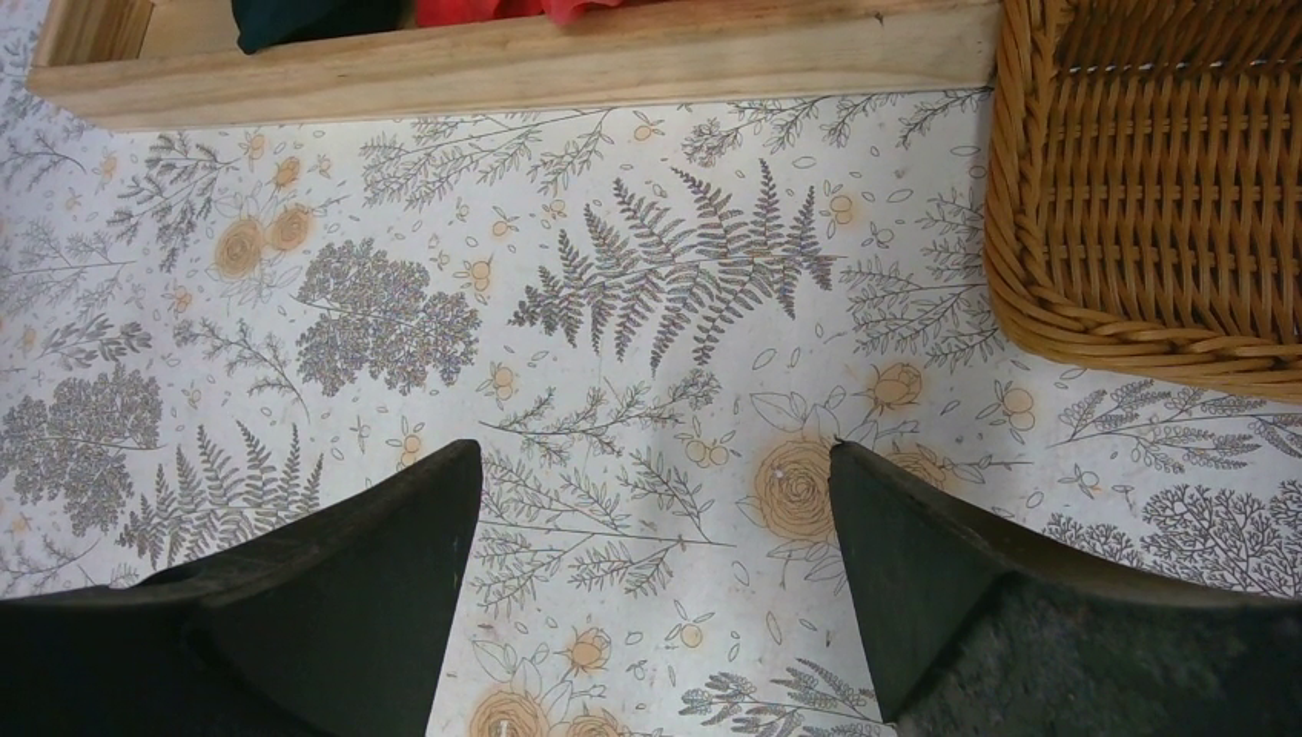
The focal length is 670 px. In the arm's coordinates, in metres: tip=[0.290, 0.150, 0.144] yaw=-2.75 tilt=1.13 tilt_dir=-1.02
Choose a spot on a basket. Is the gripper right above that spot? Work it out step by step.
Basket: pixel (1146, 191)
Going straight down, the gripper lands at: (765, 486)
Error right in the image ~ 0.148 m
Error up in the image ~ 0.105 m
Image right, in the arm's axes = (cos(yaw), sin(yaw)) = (cos(-2.75), sin(-2.75)) = (-0.924, -0.382)
Image up, in the arm's axes = (-sin(yaw), cos(yaw)) = (0.382, -0.924)
Move = error right * image right + error up * image up = 0.148 * (-0.924, -0.382) + 0.105 * (0.382, -0.924) = (-0.097, -0.154) m
Goal = tip + move = (0.290, 0.150) + (-0.097, -0.154) = (0.193, -0.004) m
Distance to move = sqrt((-0.097)**2 + (-0.154)**2) = 0.182 m
Lined up (within 0.02 m)? 0.182 >= 0.02, so no
